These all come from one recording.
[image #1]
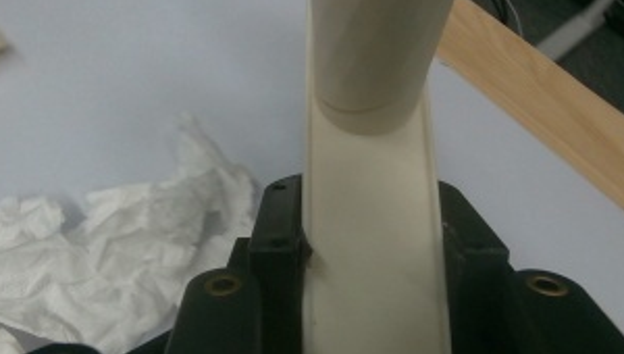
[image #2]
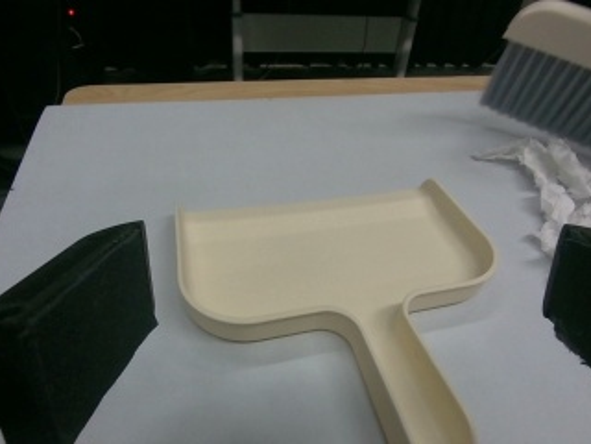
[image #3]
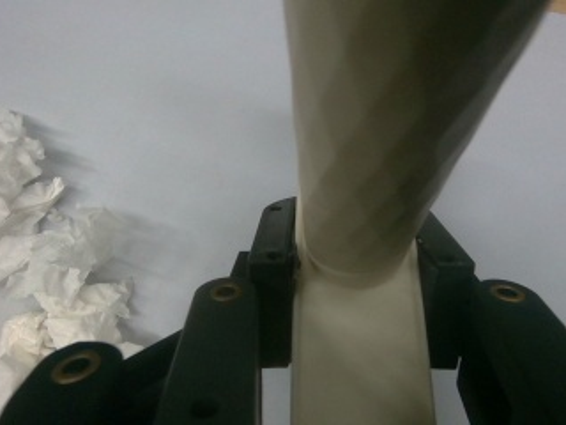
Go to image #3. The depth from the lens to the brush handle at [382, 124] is 44 millimeters.
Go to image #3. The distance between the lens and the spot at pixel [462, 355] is 73 millimeters.
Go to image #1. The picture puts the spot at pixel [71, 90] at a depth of 202 millimeters.
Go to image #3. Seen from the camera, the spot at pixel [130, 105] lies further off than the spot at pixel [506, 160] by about 35 millimeters.
